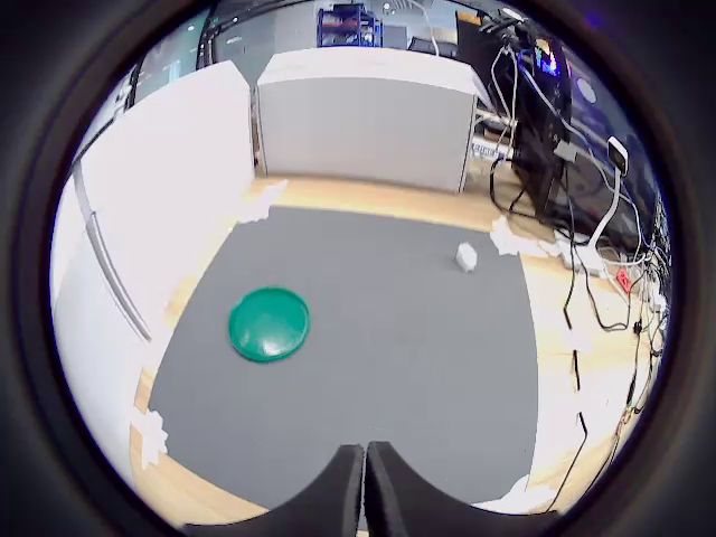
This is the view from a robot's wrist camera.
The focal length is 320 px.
Report the depth value at the green lid near column 269, row 324. [centimetres] No need to be exact. Number only. Answer: 30
Which one's further back, the point at column 401, row 129 or the white terminal near column 467, row 257? Answer: point at column 401, row 129
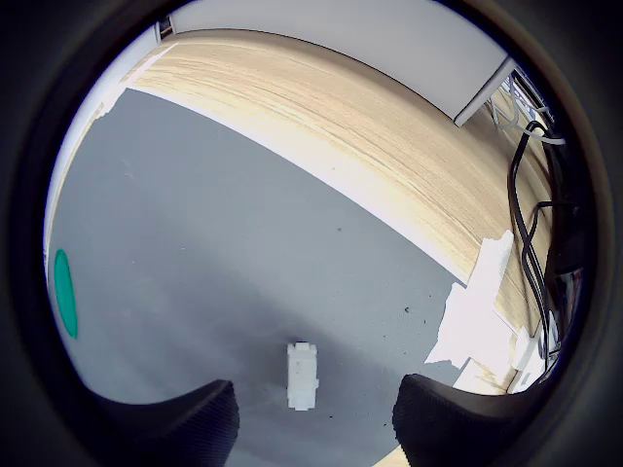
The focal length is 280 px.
Report the depth value at the point at column 445, row 174. [centimetres] No need to be exact. Number only. Answer: 13
